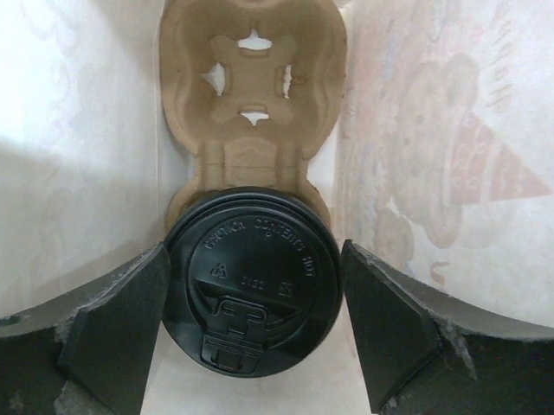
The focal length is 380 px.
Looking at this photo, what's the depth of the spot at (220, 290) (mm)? Approx. 150 mm
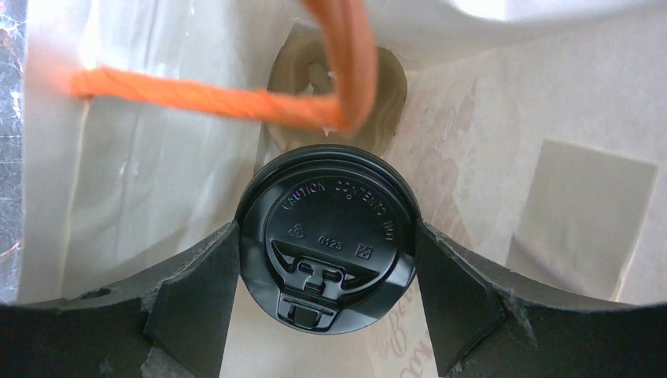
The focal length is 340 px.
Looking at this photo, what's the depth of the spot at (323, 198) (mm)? Approx. 141 mm
